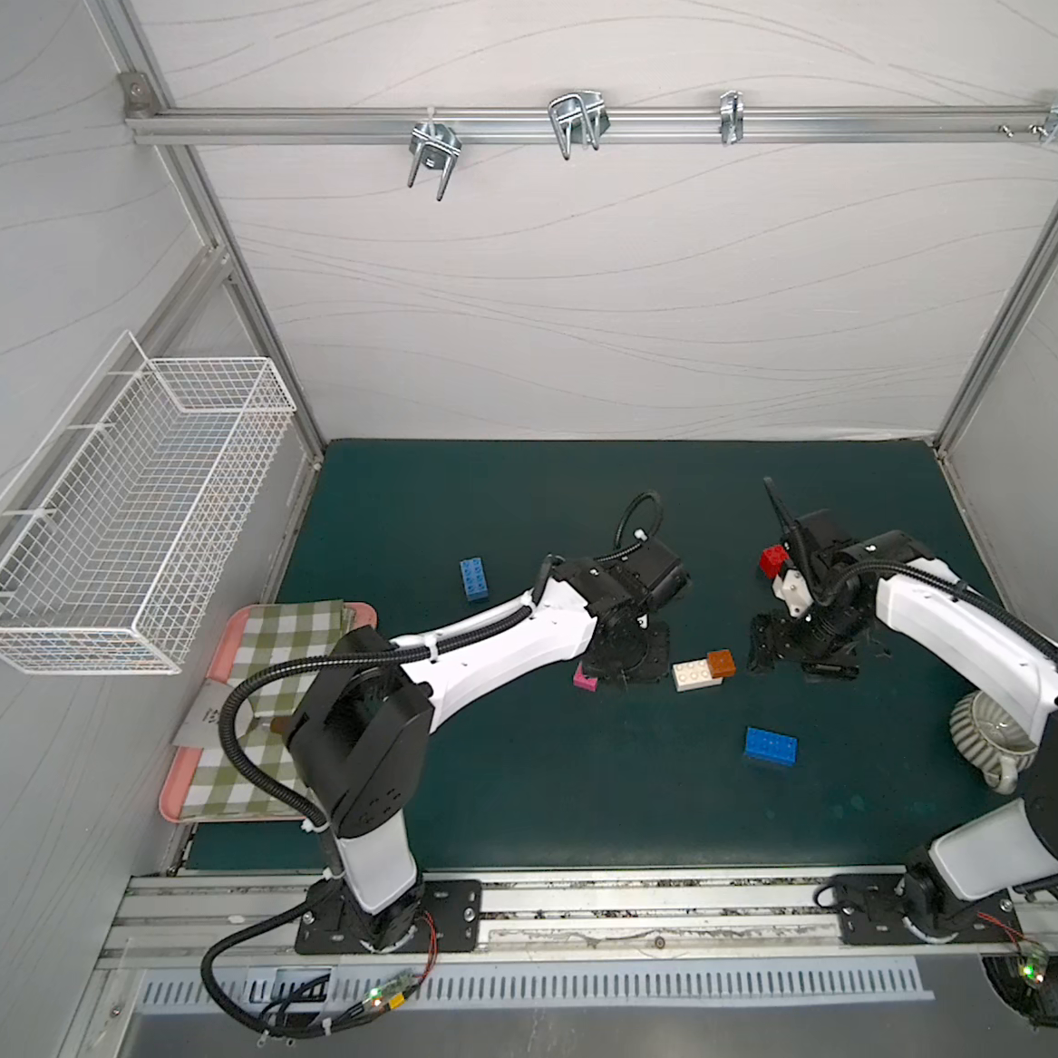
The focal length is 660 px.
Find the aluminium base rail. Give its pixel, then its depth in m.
(664, 911), 0.763 m
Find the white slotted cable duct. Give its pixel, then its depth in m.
(870, 977), 0.718 m
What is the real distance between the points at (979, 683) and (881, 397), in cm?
77.6
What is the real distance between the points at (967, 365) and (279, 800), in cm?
118.5
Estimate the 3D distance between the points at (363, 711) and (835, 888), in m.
0.59
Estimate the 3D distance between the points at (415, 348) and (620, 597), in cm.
68.9
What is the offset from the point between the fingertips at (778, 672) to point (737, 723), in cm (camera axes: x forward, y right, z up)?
5.3, -4.2, -8.2
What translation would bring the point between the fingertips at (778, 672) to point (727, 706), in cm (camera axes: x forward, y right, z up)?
7.1, -5.2, -6.6
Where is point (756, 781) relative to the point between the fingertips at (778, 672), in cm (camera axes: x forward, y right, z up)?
0.6, -2.6, -14.3
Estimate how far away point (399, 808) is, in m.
0.50
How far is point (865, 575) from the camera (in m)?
0.61
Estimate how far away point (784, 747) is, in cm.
86.1
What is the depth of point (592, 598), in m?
0.60
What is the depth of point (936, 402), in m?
1.21
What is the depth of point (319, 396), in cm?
118.3
